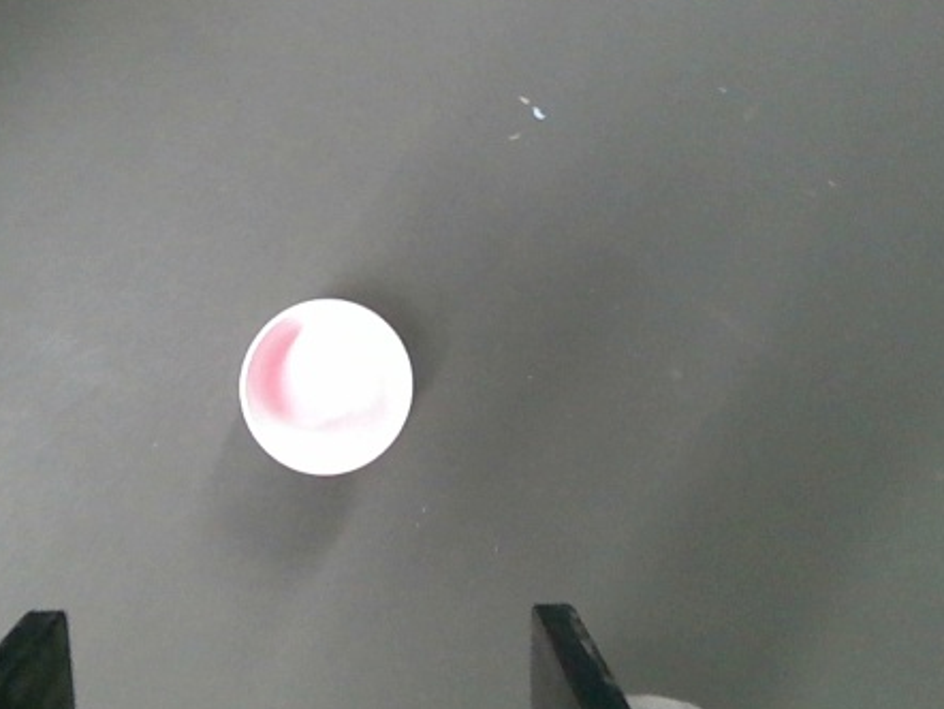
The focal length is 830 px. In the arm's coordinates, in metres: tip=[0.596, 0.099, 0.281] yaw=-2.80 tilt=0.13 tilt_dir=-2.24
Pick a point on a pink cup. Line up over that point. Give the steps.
Pink cup: at (325, 387)
Spot straight below the gripper: (279, 462)
Gap right in the image: about 0.022 m
Gap up in the image: about 0.041 m
Image right, in the arm's axes = (cos(yaw), sin(yaw)) = (cos(-2.80), sin(-2.80)) = (-0.942, -0.335)
Image up, in the arm's axes = (-sin(yaw), cos(yaw)) = (0.335, -0.942)
Move = gap right * image right + gap up * image up = 0.022 * (-0.942, -0.335) + 0.041 * (0.335, -0.942) = (-0.007, -0.046) m
New position = tip + move = (0.596, 0.099) + (-0.007, -0.046) = (0.589, 0.053) m
Distance to move = sqrt((-0.007)^2 + (-0.046)^2) = 0.047 m
Lined up before the move (within 0.02 m)? 0.047 >= 0.02, so no
